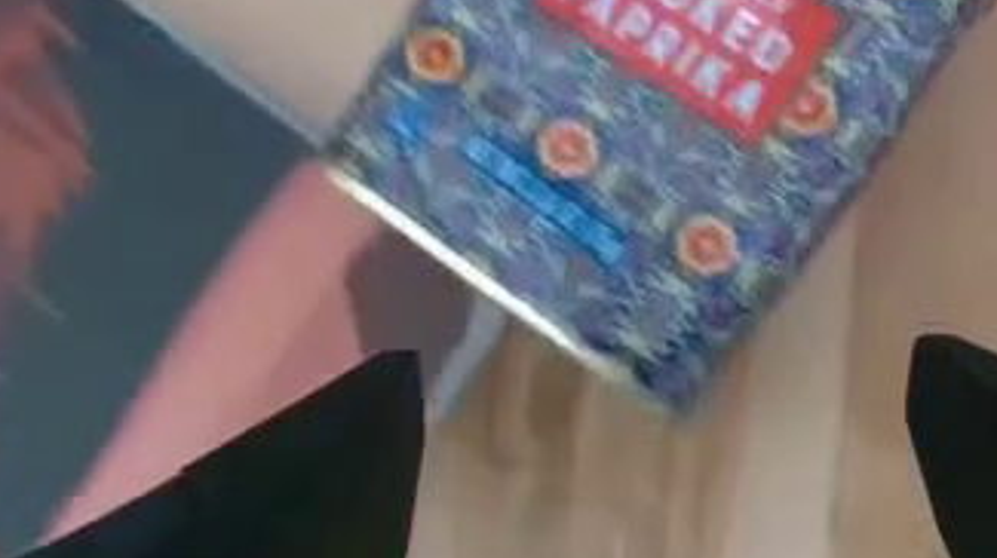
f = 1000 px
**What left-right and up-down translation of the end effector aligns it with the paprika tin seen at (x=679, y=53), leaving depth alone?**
0.2 in right; 1.2 in up

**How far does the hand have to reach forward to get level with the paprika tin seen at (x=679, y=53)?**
1.5 in

